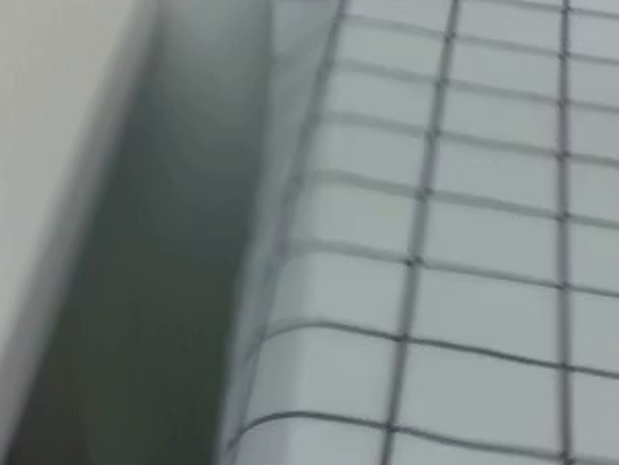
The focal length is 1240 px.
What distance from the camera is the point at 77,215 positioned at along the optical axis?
0.468m

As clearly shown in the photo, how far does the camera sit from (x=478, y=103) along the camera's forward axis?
51.9cm

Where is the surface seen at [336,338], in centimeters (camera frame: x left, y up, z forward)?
(-0.8, -3.4, 39.2)

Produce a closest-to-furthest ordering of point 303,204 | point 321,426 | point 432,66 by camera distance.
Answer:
point 321,426 < point 303,204 < point 432,66

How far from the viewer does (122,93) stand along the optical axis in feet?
1.778

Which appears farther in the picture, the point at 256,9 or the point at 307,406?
the point at 256,9

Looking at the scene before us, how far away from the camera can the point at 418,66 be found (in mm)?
542

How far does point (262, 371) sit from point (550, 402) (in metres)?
0.088

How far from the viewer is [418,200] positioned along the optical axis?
0.458 metres

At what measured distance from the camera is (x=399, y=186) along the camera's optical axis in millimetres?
465

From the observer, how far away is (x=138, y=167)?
681mm

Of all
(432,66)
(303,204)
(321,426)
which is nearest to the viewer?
(321,426)

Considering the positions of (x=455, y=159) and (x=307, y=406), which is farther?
(x=455, y=159)

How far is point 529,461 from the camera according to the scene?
352 mm

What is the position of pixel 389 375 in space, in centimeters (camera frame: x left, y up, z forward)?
(-2.5, -4.4, 37.9)

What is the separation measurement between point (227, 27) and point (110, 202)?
5.00 inches

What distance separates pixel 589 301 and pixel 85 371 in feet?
1.392

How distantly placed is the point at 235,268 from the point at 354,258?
28.8 centimetres

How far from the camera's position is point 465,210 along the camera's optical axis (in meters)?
0.455

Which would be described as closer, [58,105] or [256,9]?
[58,105]

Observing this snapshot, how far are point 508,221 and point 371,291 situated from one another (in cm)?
6.8

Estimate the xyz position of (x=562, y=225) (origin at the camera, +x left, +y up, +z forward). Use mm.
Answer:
(-92, 3, 451)
